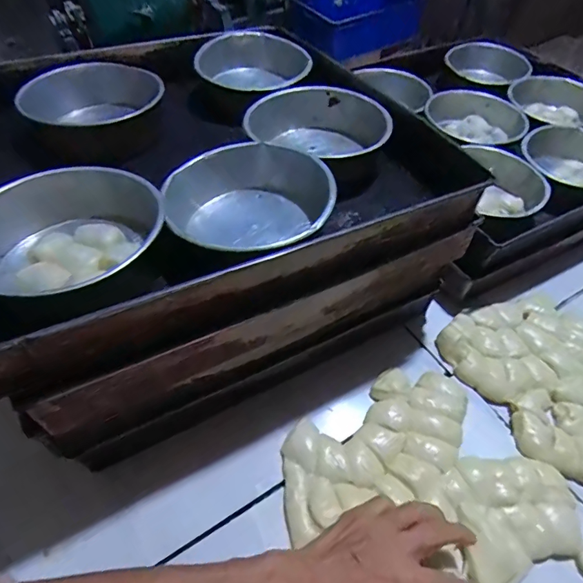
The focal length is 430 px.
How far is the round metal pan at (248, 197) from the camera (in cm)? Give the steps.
Endpoints: (163, 210), (337, 188)
Physical size: about 16.5 cm
Size in pixels = sqrt((337 - 163)^2 + (210 - 188)^2) = 175 px
Distance = focal length * physical size / size in pixels = 430 * 16.5 / 175 = 40.5 cm
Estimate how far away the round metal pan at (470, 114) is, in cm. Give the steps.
Endpoints: (424, 112), (528, 123)
Physical size: about 17.1 cm
Size in pixels = sqrt((528 - 424)^2 + (123 - 112)^2) = 105 px
Distance = focal length * physical size / size in pixels = 430 * 17.1 / 105 = 70.0 cm
